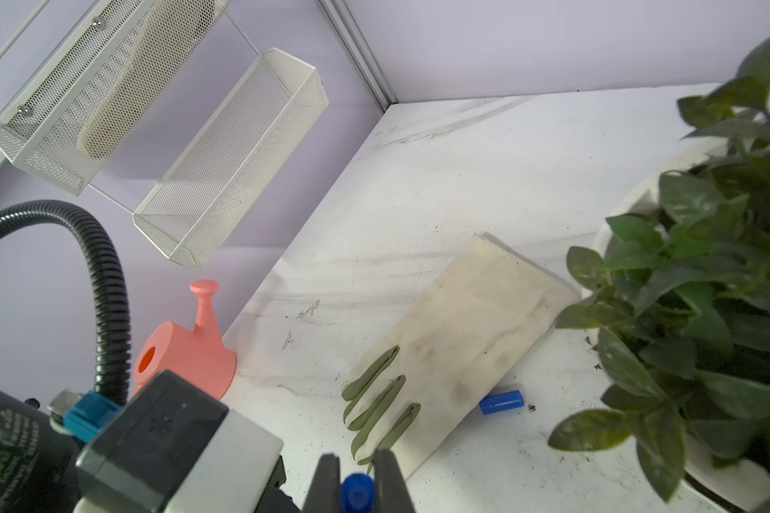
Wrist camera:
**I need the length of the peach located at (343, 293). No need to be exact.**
I don't see any peach in this image.

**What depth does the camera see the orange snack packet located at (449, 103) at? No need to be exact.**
I can't find the orange snack packet in this picture.

